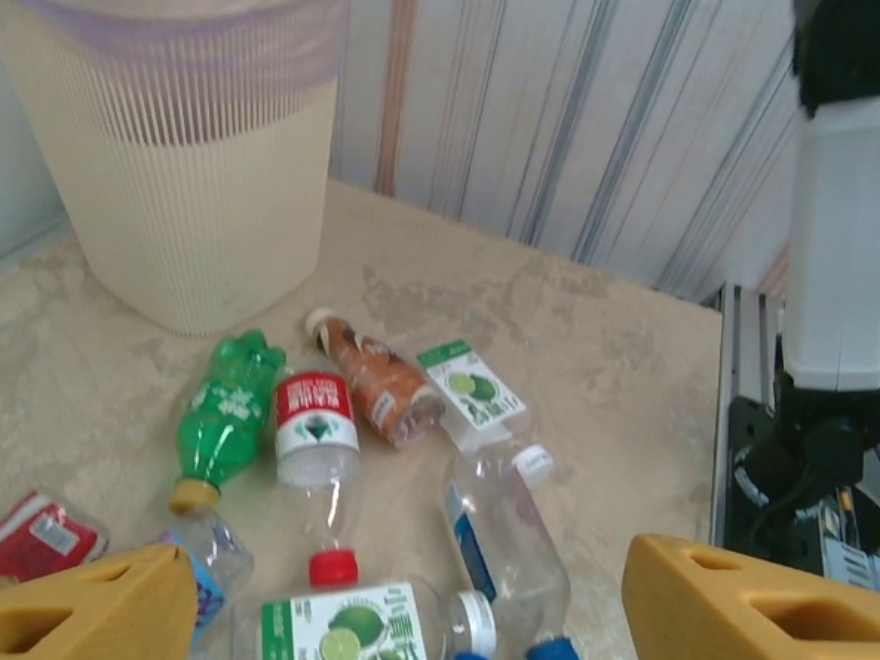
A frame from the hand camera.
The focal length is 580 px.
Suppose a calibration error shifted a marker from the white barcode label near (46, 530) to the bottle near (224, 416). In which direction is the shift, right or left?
right
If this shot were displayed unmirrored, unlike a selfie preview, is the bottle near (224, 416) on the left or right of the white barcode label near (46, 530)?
right
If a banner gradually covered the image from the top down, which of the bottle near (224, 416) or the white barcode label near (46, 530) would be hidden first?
the bottle
